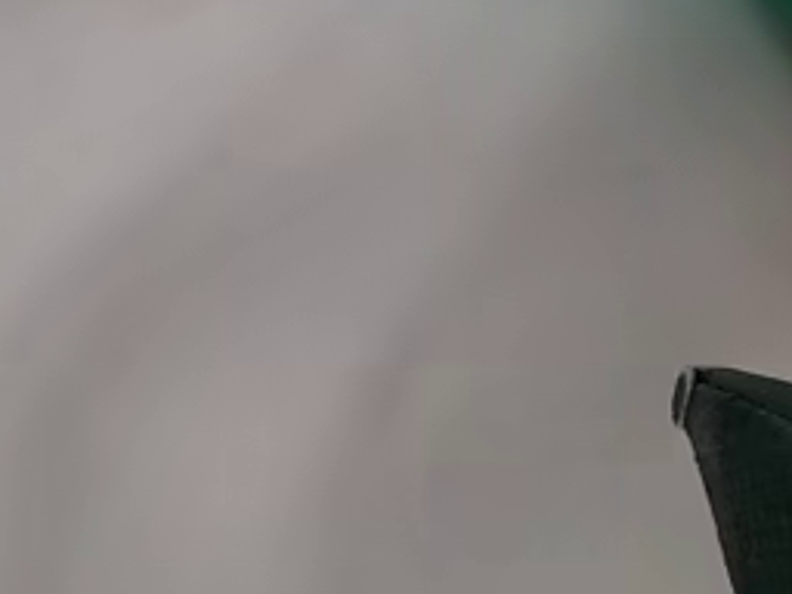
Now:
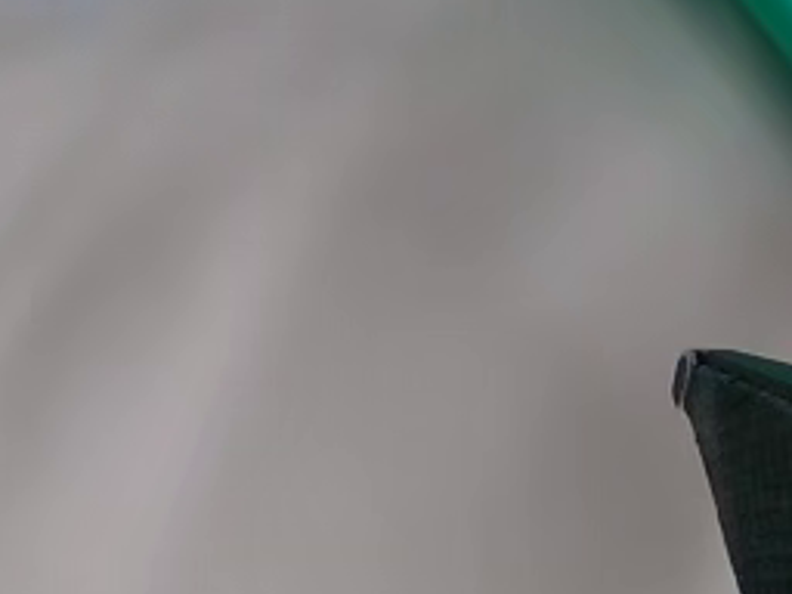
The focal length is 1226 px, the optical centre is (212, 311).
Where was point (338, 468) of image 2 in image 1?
[194, 305]
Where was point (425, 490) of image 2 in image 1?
[282, 338]
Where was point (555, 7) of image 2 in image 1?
out of view
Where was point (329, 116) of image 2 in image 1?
out of view
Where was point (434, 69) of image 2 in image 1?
out of view
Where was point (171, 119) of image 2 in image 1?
out of view
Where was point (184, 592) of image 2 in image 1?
out of view
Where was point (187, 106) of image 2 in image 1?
out of view
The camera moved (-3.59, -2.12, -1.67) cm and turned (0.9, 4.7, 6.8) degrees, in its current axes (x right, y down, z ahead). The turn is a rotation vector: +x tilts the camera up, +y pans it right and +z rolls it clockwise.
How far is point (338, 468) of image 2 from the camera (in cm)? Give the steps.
In image 1: (194, 305)
Lens distortion: small
Without the rotation = (194, 305) rotated by (-0.9, -4.7, -6.8) degrees = (94, 332)
Disparity in x = 94 − 338 = -244 px
Pixels from centre = 94 − 212 = -118 px
Depth = (focal length × move right − pixels from centre × move ahead) ÷ disparity = (1226 × (-3.59) − (-118) × (-1.67)) ÷ (-244) = (-4401.34 − 197.06) ÷ (-244) = -4598.4 ÷ (-244) = 18.8 cm
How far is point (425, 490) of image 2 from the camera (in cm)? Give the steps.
In image 1: (282, 338)
Lens distortion: small
Without the rotation = (282, 338) rotated by (-0.9, -4.7, -6.8) degrees = (185, 355)
Disparity in x = 185 − 425 = -240 px
Pixels from centre = 185 − 212 = -27 px
Depth = (focal length × move right − pixels from centre × move ahead) ÷ disparity = (1226 × (-3.59) − (-27) × (-1.67)) ÷ (-240) = (-4401.34 − 45.09) ÷ (-240) = -4446.43 ÷ (-240) = 18.5 cm
